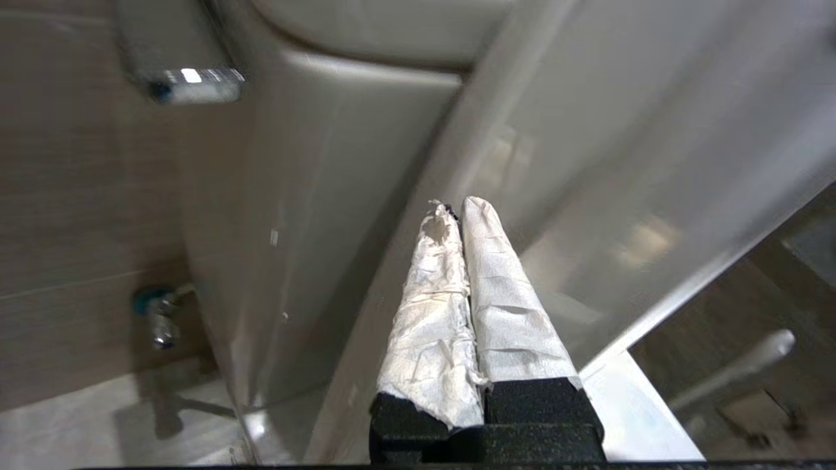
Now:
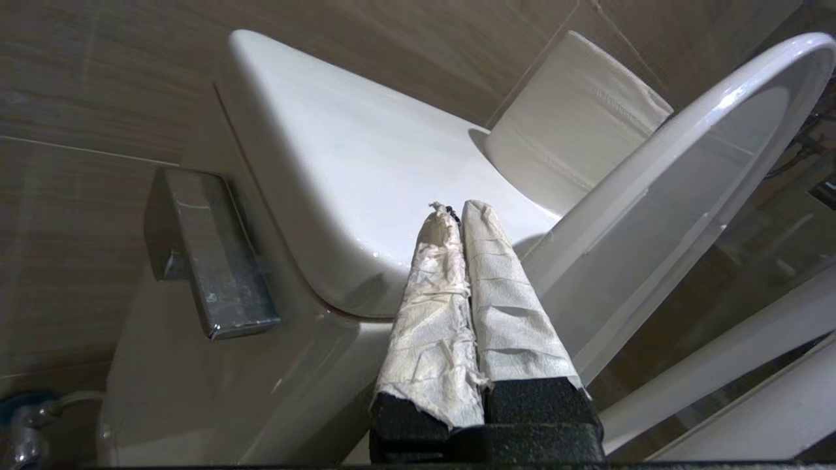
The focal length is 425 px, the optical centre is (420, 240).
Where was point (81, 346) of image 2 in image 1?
[177, 242]
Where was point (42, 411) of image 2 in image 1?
[165, 302]
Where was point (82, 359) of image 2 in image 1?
[183, 255]
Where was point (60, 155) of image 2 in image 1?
[74, 30]
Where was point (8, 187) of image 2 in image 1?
[43, 75]
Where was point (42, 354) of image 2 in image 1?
[148, 251]
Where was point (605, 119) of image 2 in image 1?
out of view
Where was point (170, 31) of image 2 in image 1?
out of view
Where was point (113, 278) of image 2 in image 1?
[180, 170]
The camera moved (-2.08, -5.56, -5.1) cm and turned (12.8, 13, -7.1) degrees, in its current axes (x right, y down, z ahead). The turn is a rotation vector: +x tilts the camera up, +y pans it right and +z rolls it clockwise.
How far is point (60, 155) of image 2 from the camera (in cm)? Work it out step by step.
Same point in image 1: (74, 30)
Lens distortion: small
Without the rotation = (74, 30) rotated by (-12.8, -13, 7.1) degrees = (-43, 54)
Shift in x = -43 − 60 = -103 px
Pixels from centre = -43 − 420 = -463 px
Depth = (focal length × move right − pixels from centre × move ahead) ÷ shift = (425 × (-2.08) − (-463) × (-5.1)) ÷ (-103) = (-884 − 2361.3) ÷ (-103) = -3245.3 ÷ (-103) = 31.5 cm
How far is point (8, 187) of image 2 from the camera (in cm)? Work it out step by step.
Same point in image 1: (43, 75)
Lens distortion: small
Without the rotation = (43, 75) rotated by (-12.8, -13, 7.1) degrees = (-105, 91)
Shift in x = -105 − 8 = -113 px
Pixels from centre = -105 − 420 = -525 px
Depth = (focal length × move right − pixels from centre × move ahead) ÷ shift = (425 × (-2.08) − (-525) × (-5.1)) ÷ (-113) = (-884 − 2677.5) ÷ (-113) = -3561.5 ÷ (-113) = 31.5 cm
